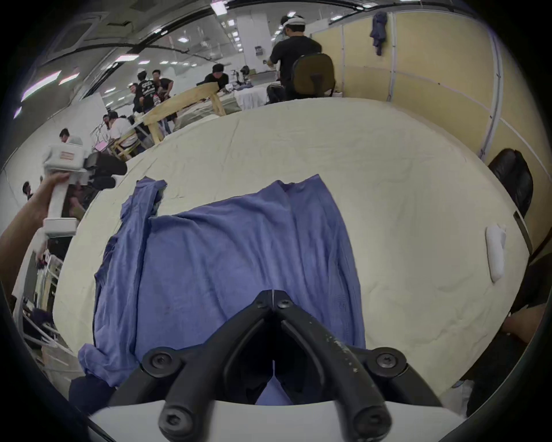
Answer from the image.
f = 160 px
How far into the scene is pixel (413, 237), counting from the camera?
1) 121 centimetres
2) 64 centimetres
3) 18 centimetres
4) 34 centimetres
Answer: 3
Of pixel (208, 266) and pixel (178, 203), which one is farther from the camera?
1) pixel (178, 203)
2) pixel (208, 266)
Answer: 1
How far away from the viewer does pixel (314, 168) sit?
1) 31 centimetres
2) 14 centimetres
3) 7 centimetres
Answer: 1
